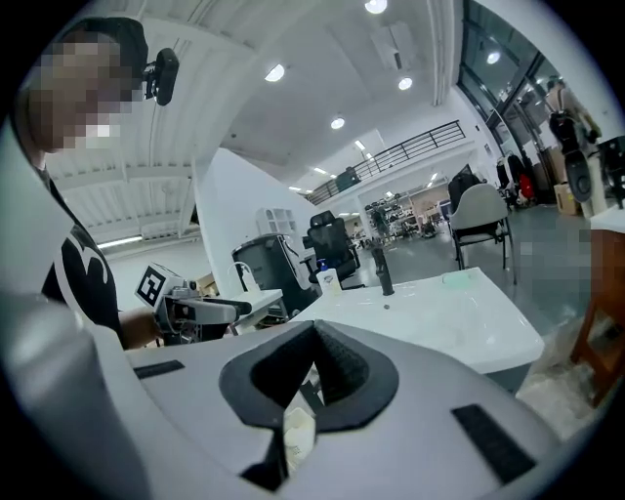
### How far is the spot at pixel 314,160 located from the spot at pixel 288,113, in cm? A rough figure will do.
Somewhere around 270 cm.

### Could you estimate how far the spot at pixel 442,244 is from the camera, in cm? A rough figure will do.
I'd estimate 258 cm.

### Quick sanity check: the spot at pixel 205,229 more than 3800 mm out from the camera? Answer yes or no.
no

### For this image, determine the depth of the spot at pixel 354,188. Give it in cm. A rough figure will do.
About 593 cm.

